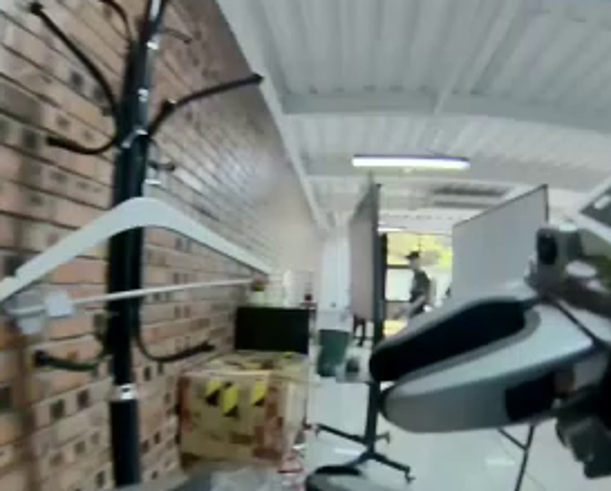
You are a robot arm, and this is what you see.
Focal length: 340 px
**Question:** Does the photo show a rack?
**Answer:** yes

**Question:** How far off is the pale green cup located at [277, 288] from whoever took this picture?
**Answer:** No pale green cup in view, so I can't say.

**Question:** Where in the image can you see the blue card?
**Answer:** I don't see a blue card.

